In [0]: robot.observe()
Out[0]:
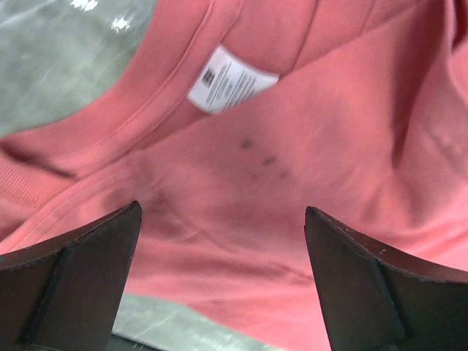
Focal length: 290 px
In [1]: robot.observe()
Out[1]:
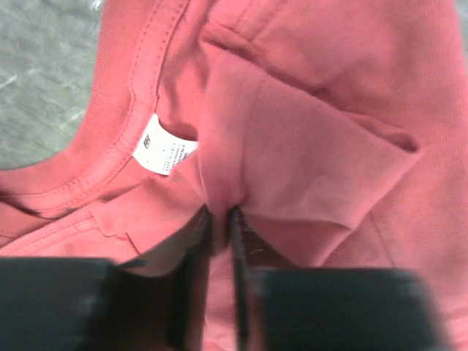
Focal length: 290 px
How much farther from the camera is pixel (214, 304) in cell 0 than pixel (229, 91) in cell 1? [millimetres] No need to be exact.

98 millimetres

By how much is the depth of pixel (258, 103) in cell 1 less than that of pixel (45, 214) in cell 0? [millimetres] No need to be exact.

30 millimetres

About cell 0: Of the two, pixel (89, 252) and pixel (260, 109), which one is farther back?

pixel (260, 109)

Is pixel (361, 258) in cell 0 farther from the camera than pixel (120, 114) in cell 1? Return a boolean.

false

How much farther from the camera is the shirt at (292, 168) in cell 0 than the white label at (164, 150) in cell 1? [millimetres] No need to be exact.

21 millimetres

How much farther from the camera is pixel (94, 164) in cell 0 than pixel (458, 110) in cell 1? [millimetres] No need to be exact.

34 millimetres

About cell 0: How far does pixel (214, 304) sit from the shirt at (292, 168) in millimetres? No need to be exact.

132 millimetres

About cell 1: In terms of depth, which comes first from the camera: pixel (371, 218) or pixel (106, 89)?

pixel (106, 89)

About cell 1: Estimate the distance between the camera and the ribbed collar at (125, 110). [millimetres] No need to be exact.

130 millimetres

